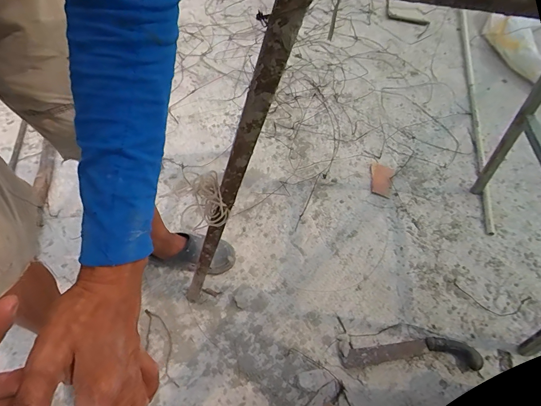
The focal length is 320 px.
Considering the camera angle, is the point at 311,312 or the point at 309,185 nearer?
the point at 311,312

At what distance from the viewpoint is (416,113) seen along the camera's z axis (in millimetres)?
1400

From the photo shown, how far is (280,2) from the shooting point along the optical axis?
297 millimetres

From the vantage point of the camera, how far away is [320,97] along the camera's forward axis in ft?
4.570

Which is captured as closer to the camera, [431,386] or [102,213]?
[102,213]

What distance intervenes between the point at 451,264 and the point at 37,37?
1144mm

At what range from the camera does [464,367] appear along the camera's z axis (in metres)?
0.843

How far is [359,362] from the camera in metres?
0.831

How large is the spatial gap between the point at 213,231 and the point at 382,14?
1.910 metres

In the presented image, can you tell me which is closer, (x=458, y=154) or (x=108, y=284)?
(x=108, y=284)

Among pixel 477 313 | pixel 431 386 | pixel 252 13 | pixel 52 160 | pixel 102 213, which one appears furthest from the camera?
pixel 252 13

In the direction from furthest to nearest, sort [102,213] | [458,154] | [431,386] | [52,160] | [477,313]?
1. [458,154]
2. [52,160]
3. [477,313]
4. [431,386]
5. [102,213]

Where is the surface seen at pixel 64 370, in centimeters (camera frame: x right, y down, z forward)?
(-14.1, 11.4, 21.9)

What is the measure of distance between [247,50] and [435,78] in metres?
0.926

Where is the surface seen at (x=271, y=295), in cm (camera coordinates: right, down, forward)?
(0.3, 26.4, 91.6)

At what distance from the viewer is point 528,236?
1108mm

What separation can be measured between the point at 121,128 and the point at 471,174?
4.367 ft

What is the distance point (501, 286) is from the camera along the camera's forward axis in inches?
39.11

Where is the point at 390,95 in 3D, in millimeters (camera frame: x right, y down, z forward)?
(534, -477, 1422)

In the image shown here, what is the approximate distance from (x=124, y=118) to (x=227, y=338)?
2.440 feet

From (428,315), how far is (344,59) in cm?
119.8

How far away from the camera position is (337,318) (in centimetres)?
89.3

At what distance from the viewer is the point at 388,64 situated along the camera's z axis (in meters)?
1.572
